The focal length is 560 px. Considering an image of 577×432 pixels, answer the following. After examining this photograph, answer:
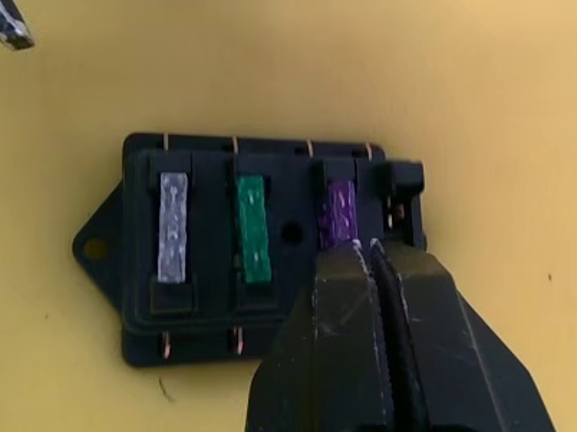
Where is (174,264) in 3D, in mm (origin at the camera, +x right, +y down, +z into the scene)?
(-23, 10, 117)

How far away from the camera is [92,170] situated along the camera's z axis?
13.0 centimetres

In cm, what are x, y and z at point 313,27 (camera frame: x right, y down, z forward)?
(0.7, -5.1, 15.1)

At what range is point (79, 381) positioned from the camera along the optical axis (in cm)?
11.7

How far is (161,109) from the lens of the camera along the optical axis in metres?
0.137

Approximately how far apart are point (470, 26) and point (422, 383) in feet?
0.422

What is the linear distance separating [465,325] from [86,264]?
0.085 metres

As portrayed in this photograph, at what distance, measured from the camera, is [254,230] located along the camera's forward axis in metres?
0.123

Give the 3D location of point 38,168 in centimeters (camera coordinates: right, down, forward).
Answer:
(-5.5, -1.0, 12.7)

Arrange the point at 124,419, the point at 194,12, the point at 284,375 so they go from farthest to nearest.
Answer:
the point at 194,12, the point at 124,419, the point at 284,375

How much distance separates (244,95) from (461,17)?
2.73 inches

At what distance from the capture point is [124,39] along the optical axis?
0.139 meters

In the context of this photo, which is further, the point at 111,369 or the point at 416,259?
the point at 111,369

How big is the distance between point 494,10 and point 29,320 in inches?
5.83

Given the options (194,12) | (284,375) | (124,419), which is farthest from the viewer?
(194,12)

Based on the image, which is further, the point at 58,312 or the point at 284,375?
the point at 58,312

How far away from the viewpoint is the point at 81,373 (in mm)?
117

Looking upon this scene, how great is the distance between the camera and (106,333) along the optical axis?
0.121 metres

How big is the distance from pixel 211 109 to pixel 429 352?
93 mm

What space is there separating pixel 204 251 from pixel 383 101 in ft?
0.210

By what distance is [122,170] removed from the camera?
4.96 inches

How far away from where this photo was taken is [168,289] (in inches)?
4.59
